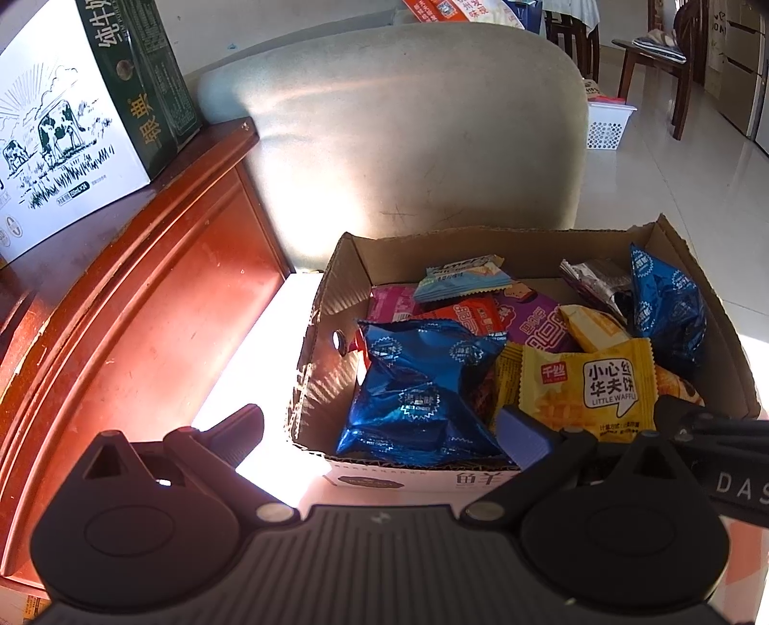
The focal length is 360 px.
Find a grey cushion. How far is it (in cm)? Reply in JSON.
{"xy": [390, 131], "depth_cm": 25.6}
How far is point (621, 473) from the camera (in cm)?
6.5
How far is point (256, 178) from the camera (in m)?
0.335
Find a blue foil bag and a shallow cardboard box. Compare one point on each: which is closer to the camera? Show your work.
Blue foil bag: at (409, 413), depth: about 16.6 cm
Shallow cardboard box: at (532, 255), depth: about 29.1 cm
Depths: 16.6 < 29.1
Closer: blue foil bag
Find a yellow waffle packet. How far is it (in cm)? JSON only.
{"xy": [604, 391], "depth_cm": 16.2}
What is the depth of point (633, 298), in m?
0.203
